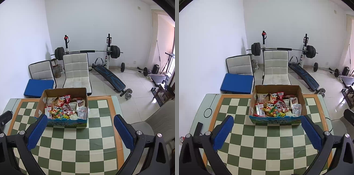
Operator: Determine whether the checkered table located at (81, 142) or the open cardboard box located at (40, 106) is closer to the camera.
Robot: The checkered table
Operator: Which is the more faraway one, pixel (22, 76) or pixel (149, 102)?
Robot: Pixel (149, 102)
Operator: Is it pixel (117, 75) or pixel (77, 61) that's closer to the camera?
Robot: Pixel (77, 61)
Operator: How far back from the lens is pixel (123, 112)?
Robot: 1405 mm
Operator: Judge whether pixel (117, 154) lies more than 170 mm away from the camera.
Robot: Yes
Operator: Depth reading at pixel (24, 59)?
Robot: 962 mm
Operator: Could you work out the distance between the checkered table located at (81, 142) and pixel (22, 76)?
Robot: 1176 mm
